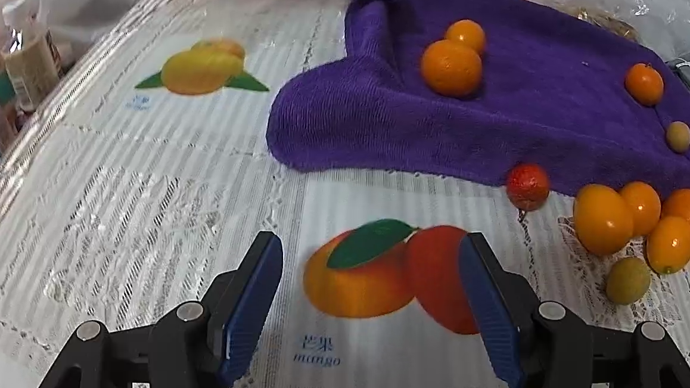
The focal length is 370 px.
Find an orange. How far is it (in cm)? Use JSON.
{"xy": [451, 69], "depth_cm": 21.2}
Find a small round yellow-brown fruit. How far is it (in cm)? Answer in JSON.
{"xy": [630, 276], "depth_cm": 13.3}
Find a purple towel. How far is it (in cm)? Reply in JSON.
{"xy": [553, 104], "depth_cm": 24.7}
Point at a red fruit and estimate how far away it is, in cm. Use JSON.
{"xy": [527, 182], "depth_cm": 16.7}
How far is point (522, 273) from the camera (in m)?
0.151
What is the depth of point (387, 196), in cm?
17.1
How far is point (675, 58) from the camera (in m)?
0.379
